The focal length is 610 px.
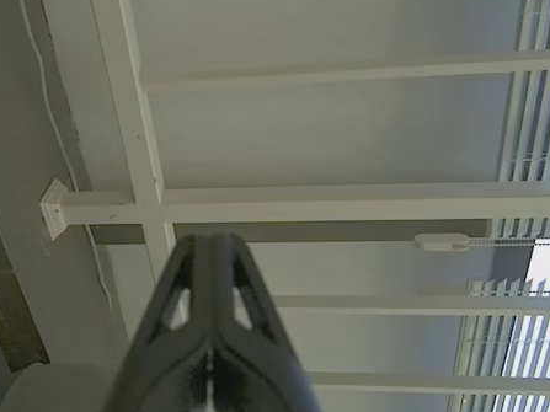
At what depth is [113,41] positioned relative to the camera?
724mm

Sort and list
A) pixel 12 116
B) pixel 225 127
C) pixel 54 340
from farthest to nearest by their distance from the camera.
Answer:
pixel 225 127, pixel 54 340, pixel 12 116

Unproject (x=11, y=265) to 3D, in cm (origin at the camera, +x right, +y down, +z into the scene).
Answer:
(-35.4, 7.9, 76.8)

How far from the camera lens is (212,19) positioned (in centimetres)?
96.4

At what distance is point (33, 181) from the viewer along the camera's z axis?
0.843 meters

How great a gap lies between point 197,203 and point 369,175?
0.389 meters

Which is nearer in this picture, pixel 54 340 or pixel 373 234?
pixel 54 340

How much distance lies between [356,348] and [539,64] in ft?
2.159

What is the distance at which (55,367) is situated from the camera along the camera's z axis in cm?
72.5

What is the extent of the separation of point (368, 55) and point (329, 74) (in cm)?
27.5

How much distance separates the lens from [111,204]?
877 millimetres

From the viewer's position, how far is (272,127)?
3.527ft

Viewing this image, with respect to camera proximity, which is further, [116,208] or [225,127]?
[225,127]

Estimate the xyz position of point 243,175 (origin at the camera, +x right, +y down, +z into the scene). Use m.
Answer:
(-0.062, -0.059, 1.135)

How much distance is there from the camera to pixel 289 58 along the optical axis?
1000mm

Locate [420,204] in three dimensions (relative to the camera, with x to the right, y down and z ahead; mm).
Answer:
(194, -2, 853)

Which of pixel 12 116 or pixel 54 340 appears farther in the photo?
pixel 54 340

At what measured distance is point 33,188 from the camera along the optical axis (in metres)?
0.842

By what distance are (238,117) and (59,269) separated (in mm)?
405

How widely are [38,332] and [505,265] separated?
82.6cm

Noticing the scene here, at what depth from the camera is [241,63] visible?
1.007 m

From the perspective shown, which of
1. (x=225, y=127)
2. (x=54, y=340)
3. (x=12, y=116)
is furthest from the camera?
(x=225, y=127)

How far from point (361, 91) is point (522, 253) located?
42.1 cm
